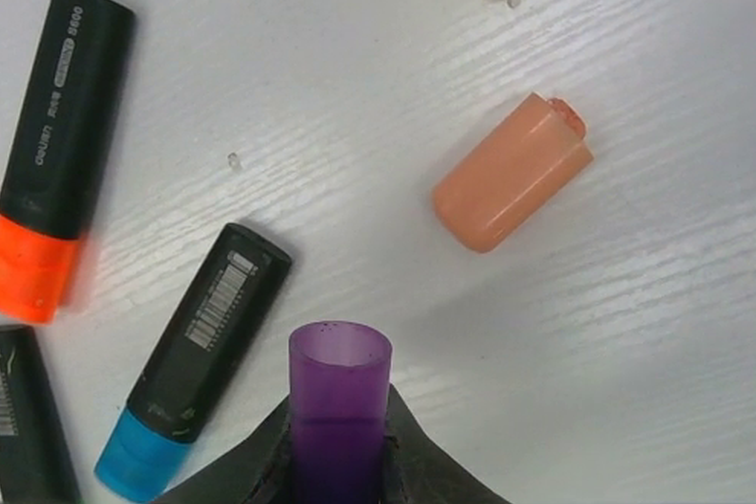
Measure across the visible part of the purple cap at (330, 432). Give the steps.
True size ≈ 1.6 cm
Edges: (290, 432), (384, 432)
Size in the image = 384 - 290 = 94 px
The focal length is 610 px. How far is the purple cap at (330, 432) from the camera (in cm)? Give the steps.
Distance = focal length · true size / size in the image = 610 · 1.6 / 94 = 10.4 cm
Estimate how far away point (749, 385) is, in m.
0.18
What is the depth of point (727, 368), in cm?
17.9
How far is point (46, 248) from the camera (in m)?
0.19
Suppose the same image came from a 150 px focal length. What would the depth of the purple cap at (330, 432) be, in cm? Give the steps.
Distance = focal length · true size / size in the image = 150 · 1.6 / 94 = 2.6 cm
